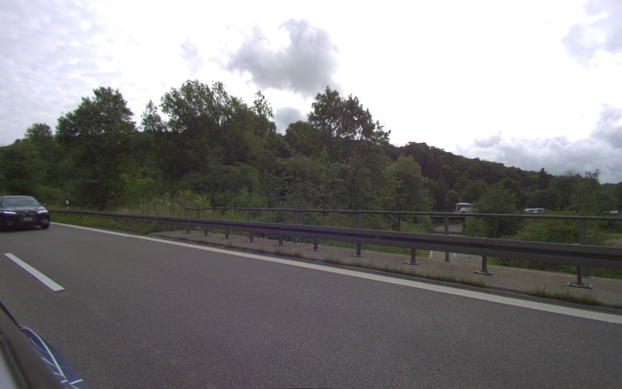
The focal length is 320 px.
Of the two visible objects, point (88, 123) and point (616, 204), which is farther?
point (88, 123)

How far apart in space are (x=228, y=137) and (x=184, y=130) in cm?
543

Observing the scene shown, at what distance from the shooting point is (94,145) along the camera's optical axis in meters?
29.9

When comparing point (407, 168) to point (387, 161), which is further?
point (407, 168)

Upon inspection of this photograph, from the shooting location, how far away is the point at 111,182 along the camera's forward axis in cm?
3069

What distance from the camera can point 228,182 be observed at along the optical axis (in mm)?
30013

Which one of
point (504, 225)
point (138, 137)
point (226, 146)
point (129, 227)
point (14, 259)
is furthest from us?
point (504, 225)

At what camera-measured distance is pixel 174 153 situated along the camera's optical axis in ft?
126

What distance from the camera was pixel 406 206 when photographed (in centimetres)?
4829

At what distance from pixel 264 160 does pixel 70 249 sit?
3350cm

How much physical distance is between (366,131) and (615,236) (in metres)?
22.6

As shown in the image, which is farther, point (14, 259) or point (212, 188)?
point (212, 188)

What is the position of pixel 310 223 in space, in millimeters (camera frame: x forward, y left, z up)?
(25765, -360, -2354)

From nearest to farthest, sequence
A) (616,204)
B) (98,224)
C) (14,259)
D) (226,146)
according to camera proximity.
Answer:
(14,259), (98,224), (616,204), (226,146)

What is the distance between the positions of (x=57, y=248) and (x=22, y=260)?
207cm

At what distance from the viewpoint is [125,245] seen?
10.9 m

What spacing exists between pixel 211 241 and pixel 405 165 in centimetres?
4720

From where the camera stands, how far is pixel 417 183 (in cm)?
5000

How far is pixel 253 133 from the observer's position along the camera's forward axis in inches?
1814

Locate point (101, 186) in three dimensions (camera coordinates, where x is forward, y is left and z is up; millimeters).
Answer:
(29962, 18963, 639)

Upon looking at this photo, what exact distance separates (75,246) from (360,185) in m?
32.5

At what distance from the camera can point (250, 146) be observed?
124ft

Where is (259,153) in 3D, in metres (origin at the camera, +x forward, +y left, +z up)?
(40.60, 5.88, 4.91)
